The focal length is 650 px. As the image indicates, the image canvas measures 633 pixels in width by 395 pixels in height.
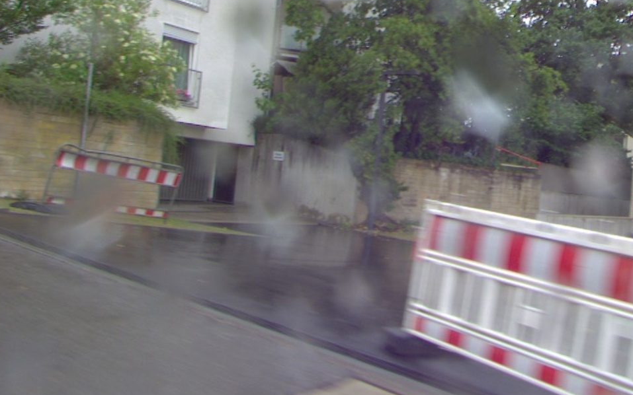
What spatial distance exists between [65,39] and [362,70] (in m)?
8.03

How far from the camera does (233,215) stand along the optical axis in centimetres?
2124

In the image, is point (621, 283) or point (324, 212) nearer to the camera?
point (621, 283)

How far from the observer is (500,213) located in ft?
75.7

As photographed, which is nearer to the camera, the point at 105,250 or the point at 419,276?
the point at 105,250

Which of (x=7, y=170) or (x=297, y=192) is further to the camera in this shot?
(x=297, y=192)

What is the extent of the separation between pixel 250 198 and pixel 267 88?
12.5 ft

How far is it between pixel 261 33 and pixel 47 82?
30.1ft

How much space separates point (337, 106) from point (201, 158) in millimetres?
6620

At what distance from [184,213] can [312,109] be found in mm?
4802

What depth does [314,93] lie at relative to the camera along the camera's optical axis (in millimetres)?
21114

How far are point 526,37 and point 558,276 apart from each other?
29.1 meters

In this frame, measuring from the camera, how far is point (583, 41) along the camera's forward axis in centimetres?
3210

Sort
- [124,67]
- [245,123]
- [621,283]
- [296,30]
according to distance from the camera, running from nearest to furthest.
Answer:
[621,283]
[124,67]
[296,30]
[245,123]

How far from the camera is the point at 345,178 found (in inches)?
805

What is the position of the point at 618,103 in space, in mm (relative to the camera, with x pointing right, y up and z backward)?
(16671, 5001, -33723)

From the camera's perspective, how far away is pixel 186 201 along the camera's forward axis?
79.5ft

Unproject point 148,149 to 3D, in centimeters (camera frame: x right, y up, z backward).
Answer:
(-351, 102, -1493)

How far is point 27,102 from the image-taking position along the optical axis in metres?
13.0

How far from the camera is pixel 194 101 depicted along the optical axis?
20.1m

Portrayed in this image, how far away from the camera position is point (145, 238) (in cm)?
1291

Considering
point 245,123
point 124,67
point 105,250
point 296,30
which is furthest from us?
point 245,123

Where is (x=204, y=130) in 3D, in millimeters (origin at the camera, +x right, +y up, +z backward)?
(-3446, 2063, -21658)
